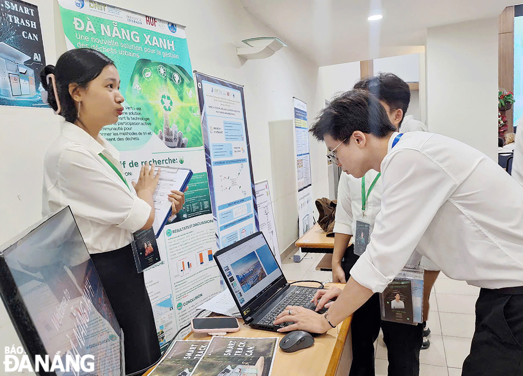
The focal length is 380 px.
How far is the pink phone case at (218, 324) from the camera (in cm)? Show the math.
Opposite edges: (190, 325), (238, 324)
True span ≈ 16.5 cm
Apparent span = sqrt((238 - 190)^2 + (325 - 324)^2) = 48 px
Depth = focal length * true span / apparent span = 380 * 16.5 / 48 = 130.6 cm
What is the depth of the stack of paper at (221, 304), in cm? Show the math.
Opposite edges: (196, 309), (238, 309)
True span ≈ 16.8 cm
Apparent span = 238 - 196 = 42 px
Depth = focal length * true span / apparent span = 380 * 16.8 / 42 = 152.0 cm
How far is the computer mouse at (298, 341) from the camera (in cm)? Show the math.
Opposite edges: (279, 347), (312, 336)
True span ≈ 10.7 cm
Apparent span = sqrt((312 - 279)^2 + (347 - 336)^2) = 35 px
Depth = focal length * true span / apparent span = 380 * 10.7 / 35 = 116.2 cm
